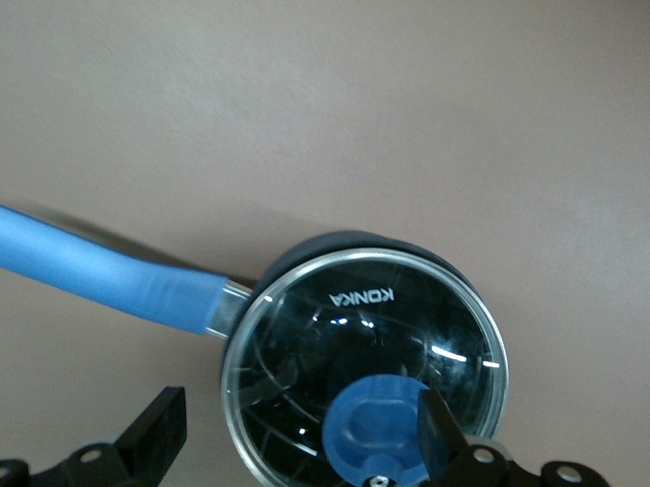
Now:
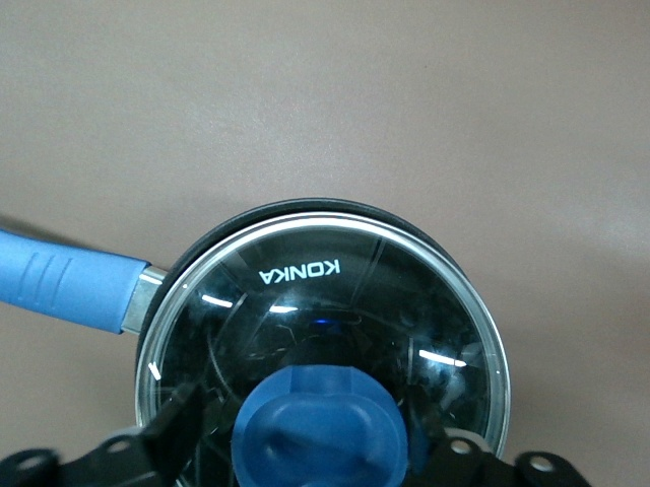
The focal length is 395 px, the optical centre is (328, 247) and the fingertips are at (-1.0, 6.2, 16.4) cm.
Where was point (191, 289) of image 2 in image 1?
[272, 305]
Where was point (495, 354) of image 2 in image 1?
[500, 363]
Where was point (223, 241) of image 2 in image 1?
[298, 268]
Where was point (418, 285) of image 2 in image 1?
[450, 311]
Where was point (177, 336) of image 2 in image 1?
[258, 340]
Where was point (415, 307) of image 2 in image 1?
[447, 327]
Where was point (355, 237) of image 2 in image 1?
[406, 272]
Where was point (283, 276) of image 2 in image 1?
[350, 300]
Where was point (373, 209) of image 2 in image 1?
[418, 248]
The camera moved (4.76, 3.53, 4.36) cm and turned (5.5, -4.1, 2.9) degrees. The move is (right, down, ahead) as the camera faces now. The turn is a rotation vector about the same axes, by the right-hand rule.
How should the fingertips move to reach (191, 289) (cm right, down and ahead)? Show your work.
Same point in image 1: (272, 305)
Lens distortion: small
Corrected for the turn = (272, 305) rotated by (-5.5, 4.1, -2.9) degrees = (304, 346)
Shift in x = 304 - 191 = 113 px
Pixels from centre = 304 - 328 = -24 px
Depth = (focal length * move right - pixels from centre * move ahead) / shift = (395 * 4.76 - (-24) * 4.36) / 113 = (1880.2 - (-104.64)) / 113 = 1984.84 / 113 = 17.6 cm
Right of the camera = (x - centre x) * depth / focal length = (191 - 328) * 17.6 / 395 = -6.1 cm
Down from the camera = (y - centre y) * depth / focal length = (289 - 247) * 17.6 / 395 = 1.9 cm
From the fingertips = (right, down, depth) - fingertips = (-6.1, 1.9, 17.6) - (-1.0, 6.2, 16.4) = (-5.1, -4.3, 1.2) cm
If I closed now, would that point be between the fingertips? no
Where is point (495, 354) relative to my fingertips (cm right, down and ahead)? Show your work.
Same point in image 1: (500, 363)
Lens distortion: small
Corrected for the turn = (500, 363) rotated by (-5.5, 4.1, -2.9) degrees = (548, 400)
Shift in x = 548 - 495 = 53 px
Pixels from centre = 548 - 328 = 220 px
Depth = (focal length * move right - pixels from centre * move ahead) / shift = (395 * 4.76 - 220 * 4.36) / 53 = (1880.2 - 959.2) / 53 = 921 / 53 = 17.4 cm
Right of the camera = (x - centre x) * depth / focal length = (495 - 328) * 17.4 / 395 = 7.4 cm
Down from the camera = (y - centre y) * depth / focal length = (354 - 247) * 17.4 / 395 = 4.7 cm
From the fingertips = (right, down, depth) - fingertips = (7.4, 4.7, 17.4) - (-1.0, 6.2, 16.4) = (8.4, -1.5, 1.0) cm
If I closed now, would that point be between the fingertips? no
